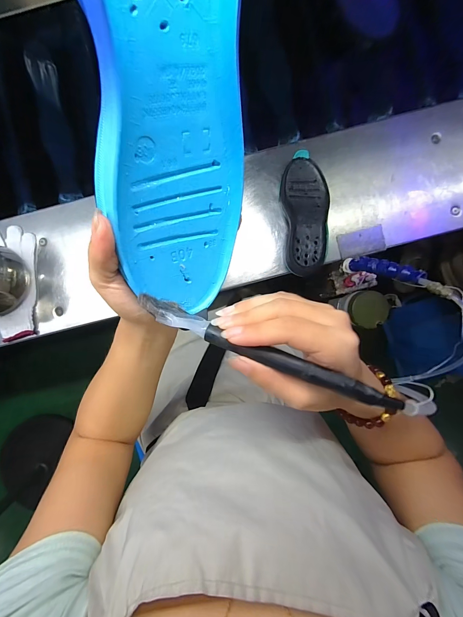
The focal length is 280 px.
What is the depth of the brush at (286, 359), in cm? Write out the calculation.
Edge pixels: (145, 309), (436, 412)
Physical span parallel to the image plane ≈ 20.2 cm
Apparent span = √((436 - 145)² + (412 - 309)²) = 309 px
Depth = focal length × physical span / apparent span = 280 × 20.2 / 309 = 18.3 cm
